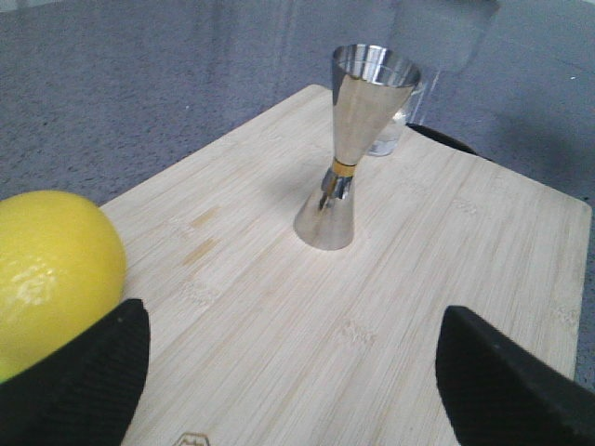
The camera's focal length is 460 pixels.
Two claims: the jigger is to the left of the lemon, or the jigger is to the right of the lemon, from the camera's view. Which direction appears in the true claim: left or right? right
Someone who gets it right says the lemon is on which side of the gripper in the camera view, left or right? left
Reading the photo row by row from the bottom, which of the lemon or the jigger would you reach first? the lemon
